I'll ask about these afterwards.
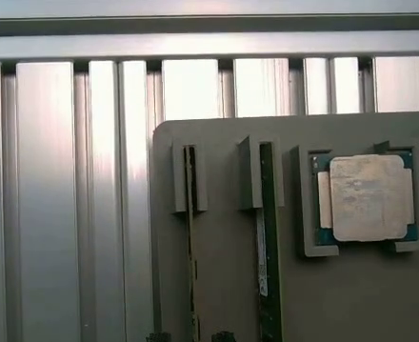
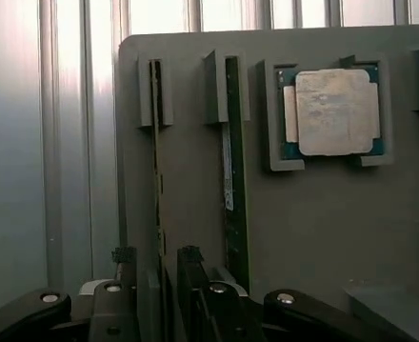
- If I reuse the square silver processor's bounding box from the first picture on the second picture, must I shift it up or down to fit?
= up
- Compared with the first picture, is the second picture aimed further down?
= yes
